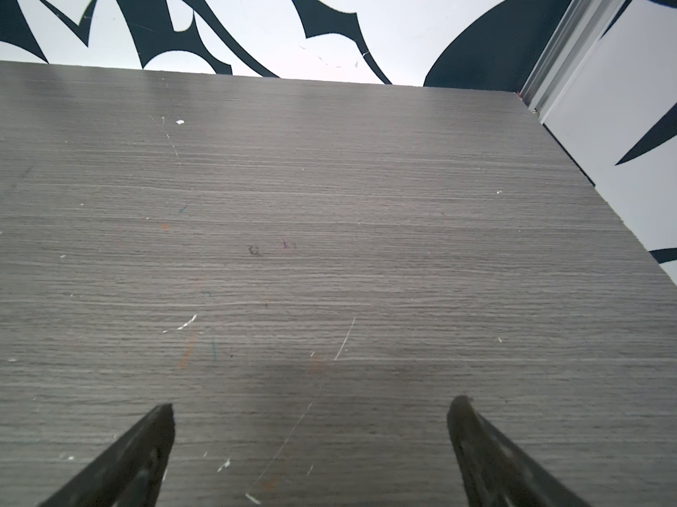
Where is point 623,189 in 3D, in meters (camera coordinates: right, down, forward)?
(0.298, -0.063, 0.328)

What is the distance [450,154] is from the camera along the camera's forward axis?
295 millimetres

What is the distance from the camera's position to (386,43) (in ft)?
1.225

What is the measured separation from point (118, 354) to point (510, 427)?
209mm

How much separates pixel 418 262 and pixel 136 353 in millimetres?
184

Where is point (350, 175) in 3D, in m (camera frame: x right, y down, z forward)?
(0.010, -0.066, 0.259)

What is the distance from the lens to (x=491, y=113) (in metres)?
0.352

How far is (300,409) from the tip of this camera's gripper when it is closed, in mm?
55

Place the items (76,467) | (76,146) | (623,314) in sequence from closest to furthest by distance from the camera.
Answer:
(76,467), (623,314), (76,146)

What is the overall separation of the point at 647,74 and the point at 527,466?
41.3 centimetres

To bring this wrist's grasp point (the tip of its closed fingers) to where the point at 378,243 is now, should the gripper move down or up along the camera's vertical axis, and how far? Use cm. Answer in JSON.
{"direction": "up", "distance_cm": 5.8}

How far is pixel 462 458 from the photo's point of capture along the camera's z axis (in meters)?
0.094

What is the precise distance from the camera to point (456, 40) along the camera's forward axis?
1.238 ft

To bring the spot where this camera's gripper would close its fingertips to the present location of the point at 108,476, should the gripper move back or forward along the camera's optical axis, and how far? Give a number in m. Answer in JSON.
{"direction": "back", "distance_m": 0.034}

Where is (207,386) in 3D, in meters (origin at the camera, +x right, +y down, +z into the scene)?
(-0.068, 0.065, 0.142)

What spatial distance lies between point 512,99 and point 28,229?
1.658ft

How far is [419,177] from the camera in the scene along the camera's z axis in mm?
269

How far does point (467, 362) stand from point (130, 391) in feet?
0.598

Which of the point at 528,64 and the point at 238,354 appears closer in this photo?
the point at 238,354

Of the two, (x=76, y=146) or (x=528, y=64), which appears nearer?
(x=76, y=146)

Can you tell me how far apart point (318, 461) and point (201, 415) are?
6.0 centimetres

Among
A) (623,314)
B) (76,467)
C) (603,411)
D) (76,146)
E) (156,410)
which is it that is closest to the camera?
(156,410)

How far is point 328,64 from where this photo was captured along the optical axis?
15.11 inches

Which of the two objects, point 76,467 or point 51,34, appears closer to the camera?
point 76,467

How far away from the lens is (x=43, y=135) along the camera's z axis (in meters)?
0.245

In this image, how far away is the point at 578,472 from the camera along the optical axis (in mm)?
143

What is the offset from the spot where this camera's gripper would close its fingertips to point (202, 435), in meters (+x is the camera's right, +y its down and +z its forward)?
(-0.056, 0.030, 0.036)
